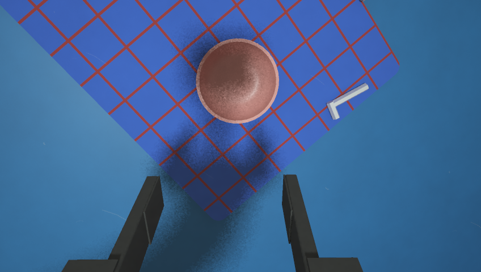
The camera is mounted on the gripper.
### how far is the hand from the hex key at the finger tips
(Unit: cm) Round it.
25 centimetres

### Quick one: lateral offset from the jaws to the surface at (274, 255), in cm? Round it.
5 centimetres right

### In the camera on the hand, the surface at (274, 255) is how much up or down from the gripper center line, in cm? Round it.
22 centimetres down

### How much approach distance remains between the fingertips and the bowl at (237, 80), in cm? Round it.
20 centimetres

